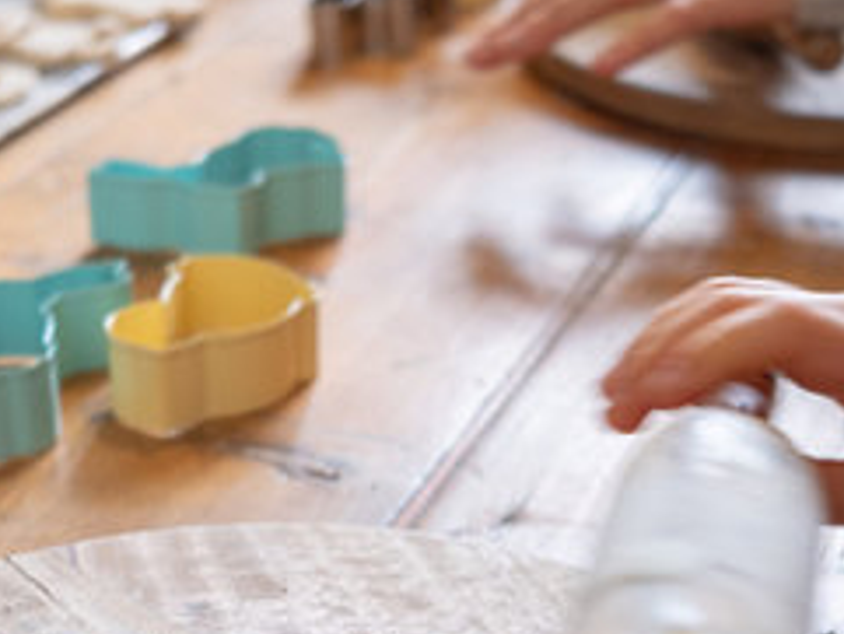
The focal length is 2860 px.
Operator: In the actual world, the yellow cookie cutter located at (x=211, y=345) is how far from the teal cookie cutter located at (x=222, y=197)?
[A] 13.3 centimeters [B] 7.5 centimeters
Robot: [A]
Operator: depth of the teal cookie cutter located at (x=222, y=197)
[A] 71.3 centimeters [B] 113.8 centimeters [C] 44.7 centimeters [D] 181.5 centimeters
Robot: [B]
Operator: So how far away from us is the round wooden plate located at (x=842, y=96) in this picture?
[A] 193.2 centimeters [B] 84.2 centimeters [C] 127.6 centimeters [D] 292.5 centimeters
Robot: [C]
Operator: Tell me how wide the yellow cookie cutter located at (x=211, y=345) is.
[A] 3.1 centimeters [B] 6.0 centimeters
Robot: [B]
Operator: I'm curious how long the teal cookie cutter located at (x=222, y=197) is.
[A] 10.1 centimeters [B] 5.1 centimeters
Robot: [A]
